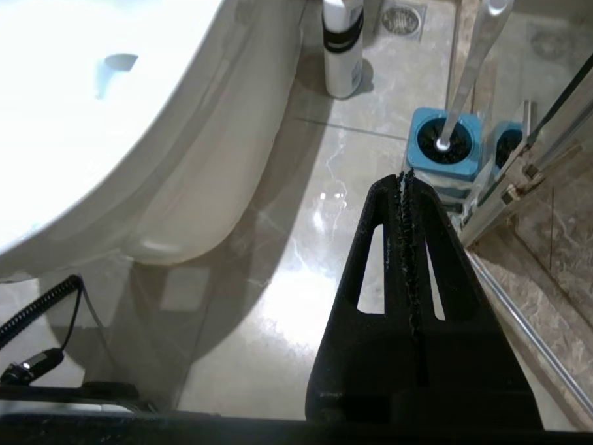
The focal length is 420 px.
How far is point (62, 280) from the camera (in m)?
0.689
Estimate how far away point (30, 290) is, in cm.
67.9
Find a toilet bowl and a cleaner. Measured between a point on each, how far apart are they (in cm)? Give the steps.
Toilet bowl: at (111, 66), depth ≈ 56.2 cm
Cleaner: at (337, 86), depth ≈ 77.0 cm
Offset across the image ≈ 29.5 cm
Depth offset = 77.0 - 56.2 = 20.8 cm
Total distance = √(offset across the image² + depth offset²) = √(29.5² + 20.8²) = 36.1 cm
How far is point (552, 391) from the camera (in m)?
0.605
